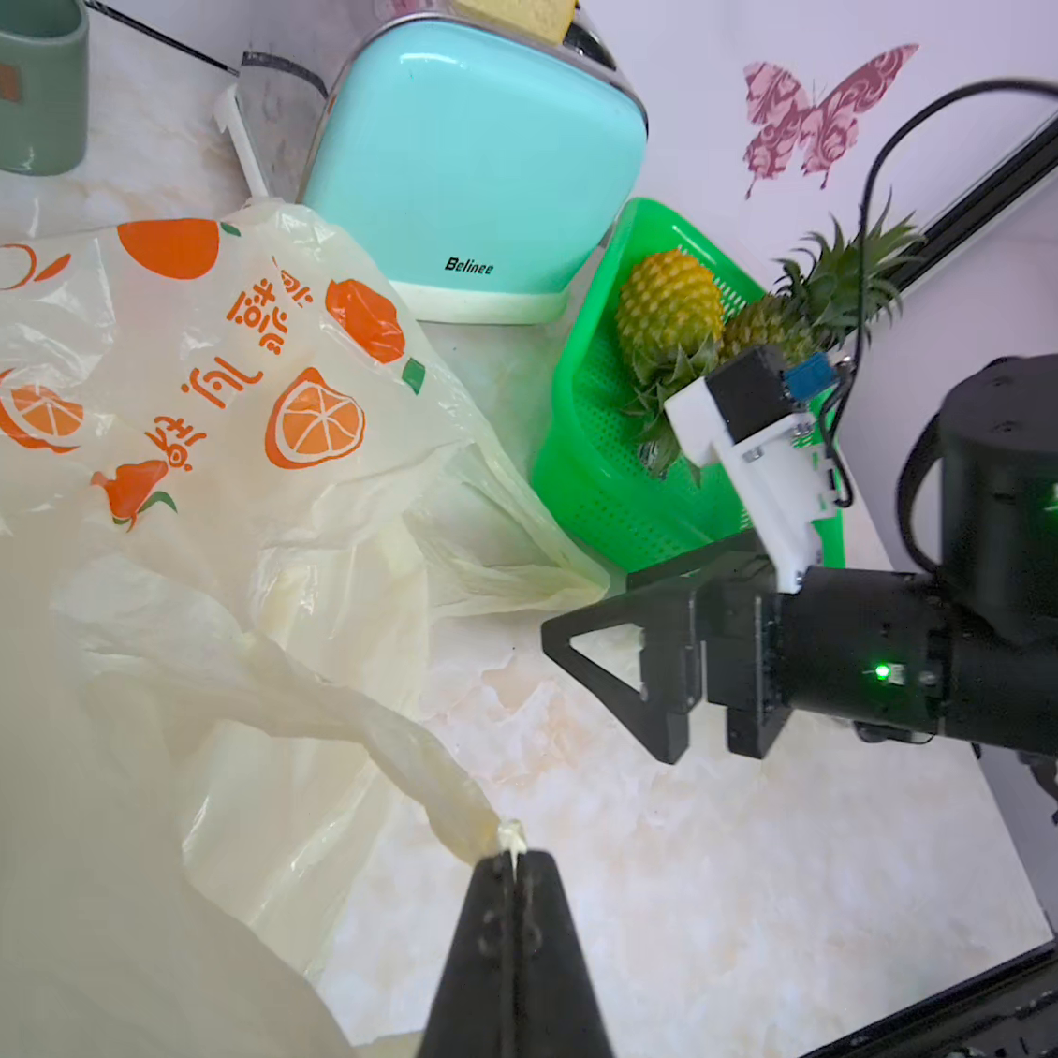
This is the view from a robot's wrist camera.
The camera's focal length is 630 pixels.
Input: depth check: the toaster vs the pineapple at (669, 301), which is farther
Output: pineapple
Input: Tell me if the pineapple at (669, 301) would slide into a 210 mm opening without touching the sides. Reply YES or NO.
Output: YES
